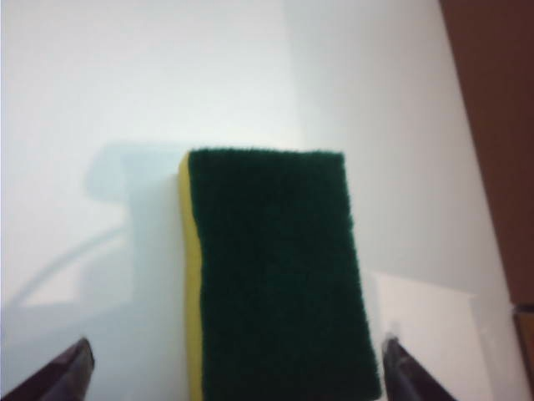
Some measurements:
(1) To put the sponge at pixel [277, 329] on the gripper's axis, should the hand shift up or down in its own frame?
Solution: Move the gripper down.
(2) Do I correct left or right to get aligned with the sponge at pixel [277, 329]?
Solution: Easy: right.
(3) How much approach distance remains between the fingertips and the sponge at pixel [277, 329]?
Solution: Looks like 3.6 centimeters.
